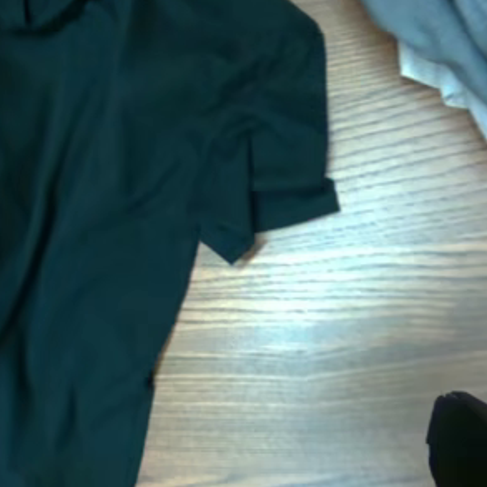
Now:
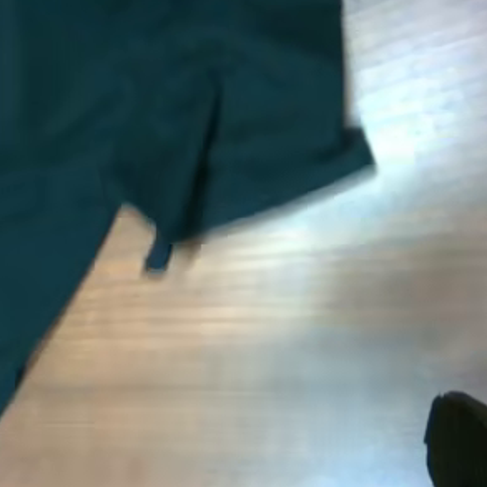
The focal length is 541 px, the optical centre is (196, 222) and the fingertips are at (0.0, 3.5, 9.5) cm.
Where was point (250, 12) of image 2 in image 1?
[269, 98]
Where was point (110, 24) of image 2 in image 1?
[177, 107]
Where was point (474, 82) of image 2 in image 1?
[390, 159]
